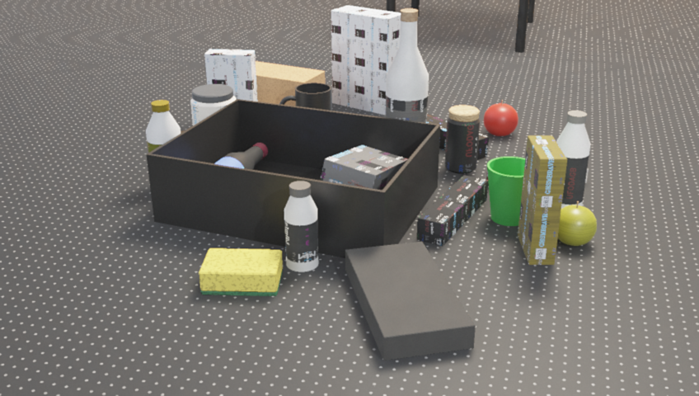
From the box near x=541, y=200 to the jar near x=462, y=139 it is 1.1 feet.
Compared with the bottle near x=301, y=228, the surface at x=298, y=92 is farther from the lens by 1.5 feet.
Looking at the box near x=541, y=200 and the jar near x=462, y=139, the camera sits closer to the box.
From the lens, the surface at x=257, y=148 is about 4.9 feet away.
